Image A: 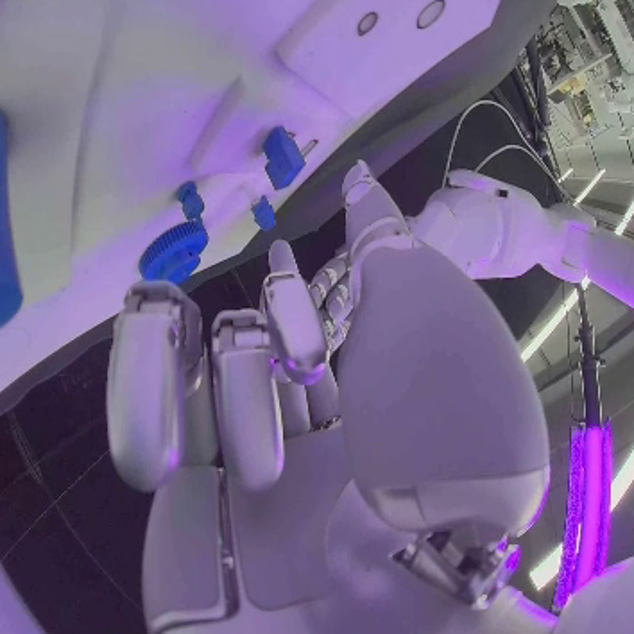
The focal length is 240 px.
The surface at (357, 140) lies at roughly 258 mm from the camera.
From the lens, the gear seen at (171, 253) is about 170 mm away.
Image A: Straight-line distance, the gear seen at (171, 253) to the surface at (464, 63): 350 mm.
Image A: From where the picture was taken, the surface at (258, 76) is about 91 mm away.
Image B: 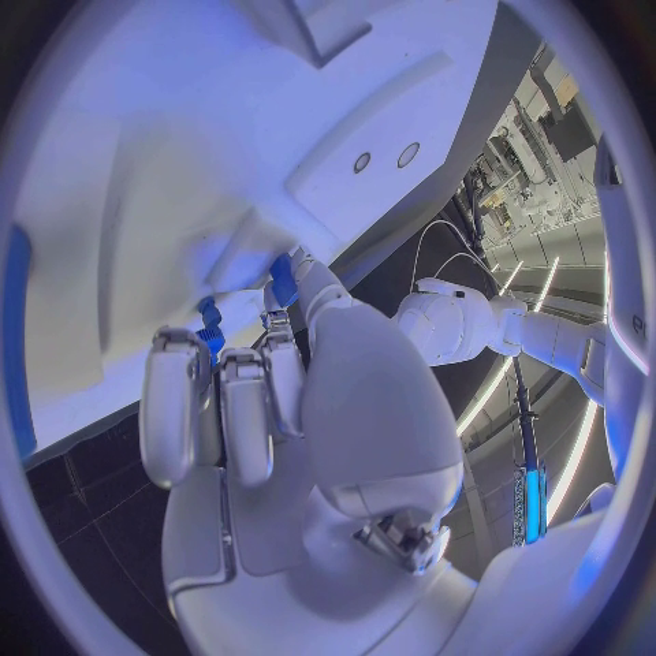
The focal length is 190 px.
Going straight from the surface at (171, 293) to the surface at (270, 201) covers 71 mm.
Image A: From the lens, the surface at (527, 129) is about 408 mm away.
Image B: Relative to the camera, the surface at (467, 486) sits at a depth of 1569 mm.
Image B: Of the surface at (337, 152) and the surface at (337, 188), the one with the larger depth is the surface at (337, 188).
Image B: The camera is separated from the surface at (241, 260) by 104 mm.
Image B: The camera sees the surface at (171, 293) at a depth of 86 mm.
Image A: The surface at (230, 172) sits 144 mm from the camera.
